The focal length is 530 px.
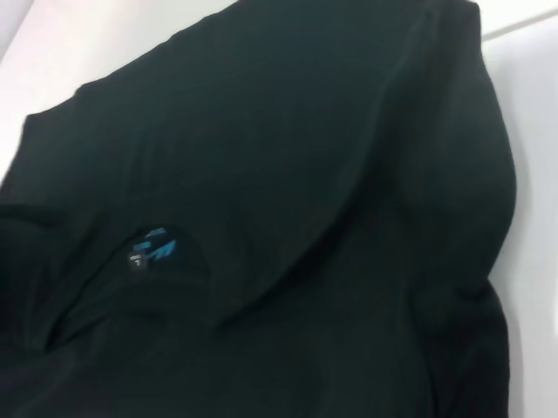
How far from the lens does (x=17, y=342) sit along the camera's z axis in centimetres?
42.3

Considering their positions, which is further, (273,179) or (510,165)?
(273,179)

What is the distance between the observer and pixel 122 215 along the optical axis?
0.43m

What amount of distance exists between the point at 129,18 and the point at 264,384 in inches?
21.02

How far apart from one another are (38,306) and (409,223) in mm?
319

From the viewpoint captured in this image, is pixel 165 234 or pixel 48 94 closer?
pixel 165 234

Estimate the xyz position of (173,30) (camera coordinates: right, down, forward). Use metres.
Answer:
(-0.116, -0.189, 0.558)

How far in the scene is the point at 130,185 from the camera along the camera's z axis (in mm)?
444

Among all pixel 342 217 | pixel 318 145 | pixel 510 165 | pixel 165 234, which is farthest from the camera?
pixel 165 234

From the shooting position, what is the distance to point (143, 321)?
346mm

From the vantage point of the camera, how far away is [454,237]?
0.25m

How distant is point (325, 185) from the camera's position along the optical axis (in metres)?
0.31

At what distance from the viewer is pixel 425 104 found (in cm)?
29.2

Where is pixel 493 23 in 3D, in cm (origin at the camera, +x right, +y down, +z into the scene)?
(11.9, -10.7, 30.4)

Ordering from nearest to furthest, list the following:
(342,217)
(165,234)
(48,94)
1. (342,217)
2. (165,234)
3. (48,94)

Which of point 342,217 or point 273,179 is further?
point 273,179

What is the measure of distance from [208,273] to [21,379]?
17.9 centimetres

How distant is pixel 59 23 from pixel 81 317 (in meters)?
0.60

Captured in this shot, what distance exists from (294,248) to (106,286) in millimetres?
167

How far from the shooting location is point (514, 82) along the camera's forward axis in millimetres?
276

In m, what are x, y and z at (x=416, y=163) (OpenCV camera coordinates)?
(0.069, -0.025, 0.278)

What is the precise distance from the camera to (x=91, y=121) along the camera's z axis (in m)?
0.55

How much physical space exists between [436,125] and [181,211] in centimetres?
19.1
